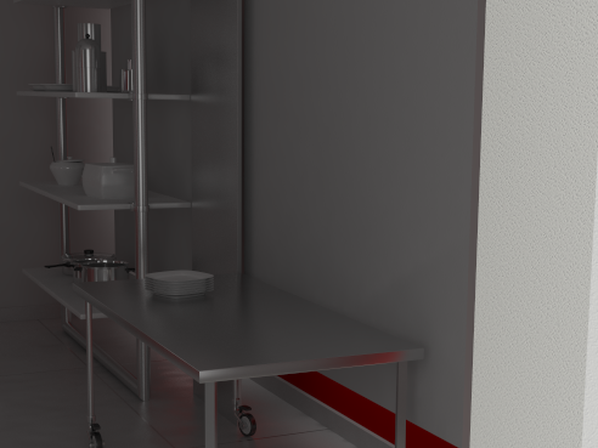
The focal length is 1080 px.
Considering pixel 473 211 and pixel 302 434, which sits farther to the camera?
pixel 302 434

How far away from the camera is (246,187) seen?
4.71 meters

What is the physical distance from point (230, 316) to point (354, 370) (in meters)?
0.48

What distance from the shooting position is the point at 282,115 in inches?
170

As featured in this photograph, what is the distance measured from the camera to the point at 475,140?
307 centimetres

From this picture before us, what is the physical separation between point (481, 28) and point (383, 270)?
92cm

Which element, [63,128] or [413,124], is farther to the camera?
[63,128]

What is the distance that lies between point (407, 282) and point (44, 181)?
11.4ft

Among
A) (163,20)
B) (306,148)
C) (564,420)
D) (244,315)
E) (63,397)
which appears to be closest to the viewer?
(564,420)

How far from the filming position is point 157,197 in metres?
5.49

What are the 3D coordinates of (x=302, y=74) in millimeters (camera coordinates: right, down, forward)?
(14, -564, 4130)

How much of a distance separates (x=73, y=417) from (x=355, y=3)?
2.33m

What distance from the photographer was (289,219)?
4285 millimetres

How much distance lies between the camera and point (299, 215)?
420 cm

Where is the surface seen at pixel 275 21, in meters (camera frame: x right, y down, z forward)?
(-0.09, -0.80, 4.34)

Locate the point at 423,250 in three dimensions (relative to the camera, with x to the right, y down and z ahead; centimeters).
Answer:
(39, 8, 334)

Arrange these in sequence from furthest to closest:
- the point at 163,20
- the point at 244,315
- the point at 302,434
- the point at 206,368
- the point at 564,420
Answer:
1. the point at 163,20
2. the point at 302,434
3. the point at 244,315
4. the point at 206,368
5. the point at 564,420

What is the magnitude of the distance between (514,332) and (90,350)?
292cm

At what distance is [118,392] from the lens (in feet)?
17.3

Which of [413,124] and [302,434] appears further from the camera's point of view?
[302,434]

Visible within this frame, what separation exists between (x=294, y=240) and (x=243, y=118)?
3.48 feet

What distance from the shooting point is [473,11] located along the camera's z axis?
3042 mm

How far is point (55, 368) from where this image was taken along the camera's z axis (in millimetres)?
5757
